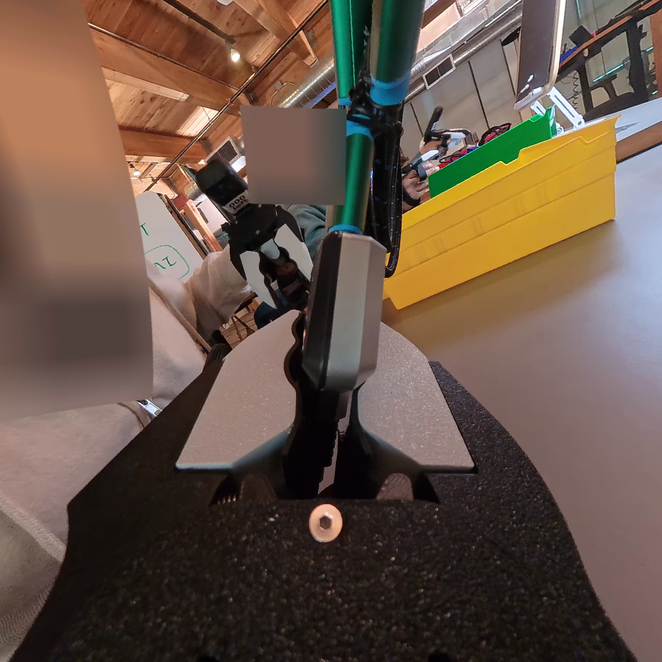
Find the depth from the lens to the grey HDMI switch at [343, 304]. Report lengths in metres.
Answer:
It's roughly 0.067 metres from the lens.
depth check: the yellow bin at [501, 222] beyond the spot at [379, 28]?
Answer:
Yes.
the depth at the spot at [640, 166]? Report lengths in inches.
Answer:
16.4 inches from the camera.
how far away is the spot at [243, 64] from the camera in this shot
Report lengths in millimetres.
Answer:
That's 3943 millimetres.
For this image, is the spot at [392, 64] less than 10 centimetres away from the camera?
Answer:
Yes.
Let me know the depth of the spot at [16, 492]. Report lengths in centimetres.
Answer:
Looks like 17.3 centimetres.
